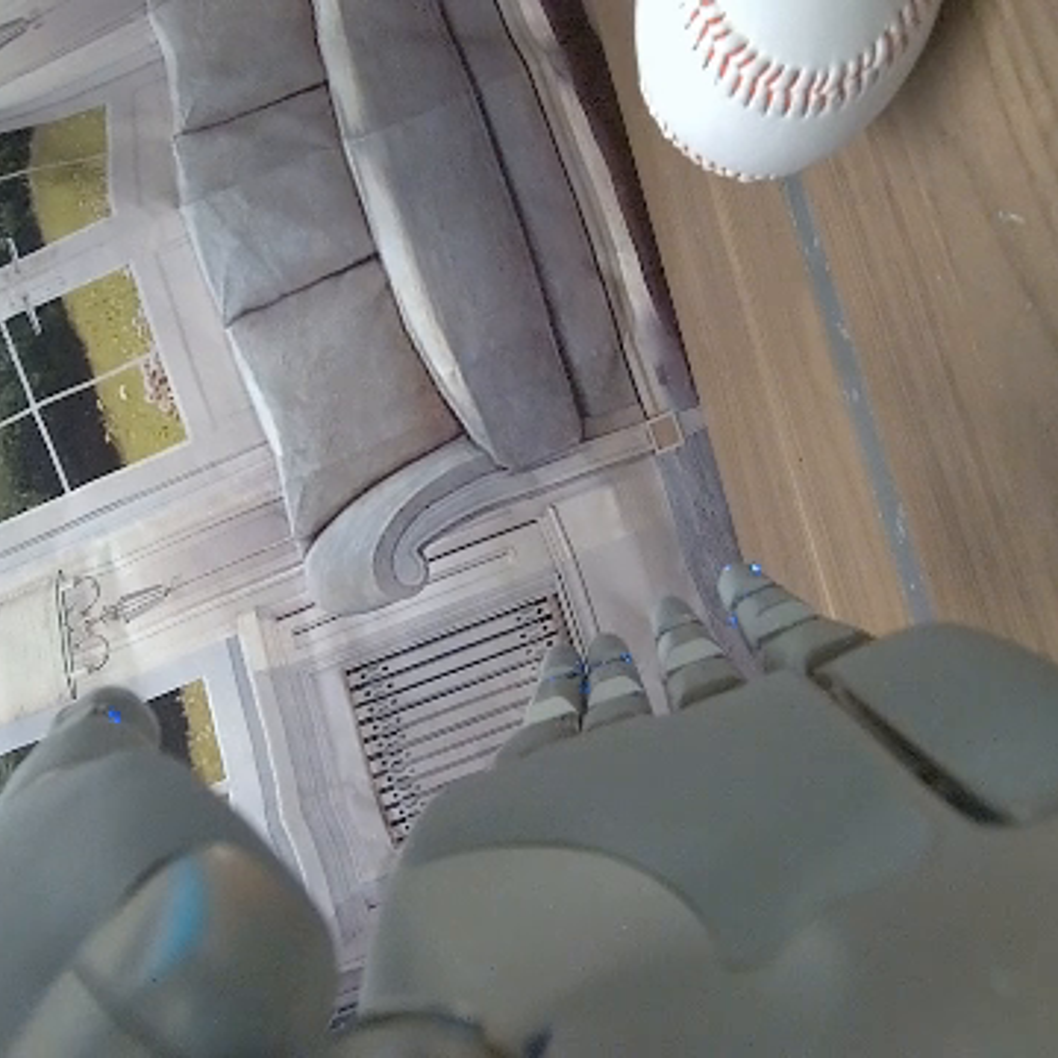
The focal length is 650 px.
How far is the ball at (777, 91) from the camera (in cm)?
15.0
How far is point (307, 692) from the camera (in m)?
0.526
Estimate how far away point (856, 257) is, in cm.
22.9
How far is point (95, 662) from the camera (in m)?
0.563
